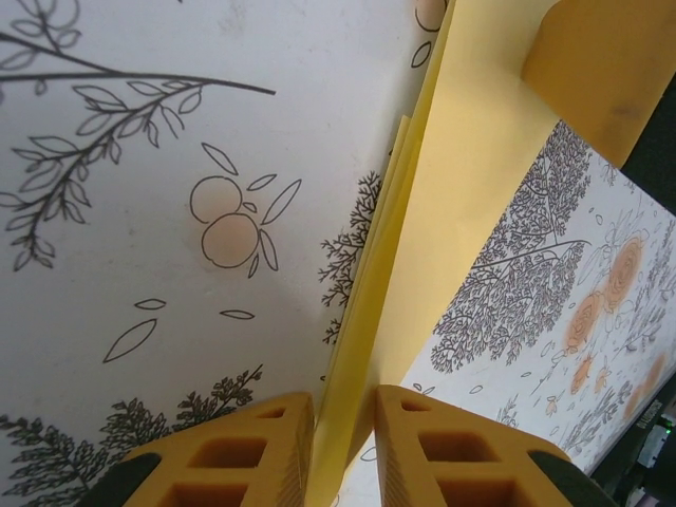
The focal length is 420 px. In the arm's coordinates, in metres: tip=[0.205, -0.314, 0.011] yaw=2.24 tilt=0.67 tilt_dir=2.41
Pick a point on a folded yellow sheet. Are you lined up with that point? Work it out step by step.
Folded yellow sheet: at (466, 201)
Where the gripper would land if it went straight down: (337, 404)
Offset right in the image ~ 0.042 m
Offset up in the image ~ 0.041 m
Image right, in the arm's axes = (cos(yaw), sin(yaw)) = (cos(2.24), sin(2.24)) = (-0.620, 0.784)
Image up, in the arm's axes = (-sin(yaw), cos(yaw)) = (-0.784, -0.620)
Move = offset right * image right + offset up * image up = 0.042 * (-0.620, 0.784) + 0.041 * (-0.784, -0.620) = (-0.058, 0.008) m
Goal = tip + move = (0.205, -0.314) + (-0.058, 0.008) = (0.147, -0.306) m
Distance to move = sqrt((-0.058)**2 + 0.008**2) = 0.059 m
Lined up (within 0.02 m)? 0.059 >= 0.02, so no
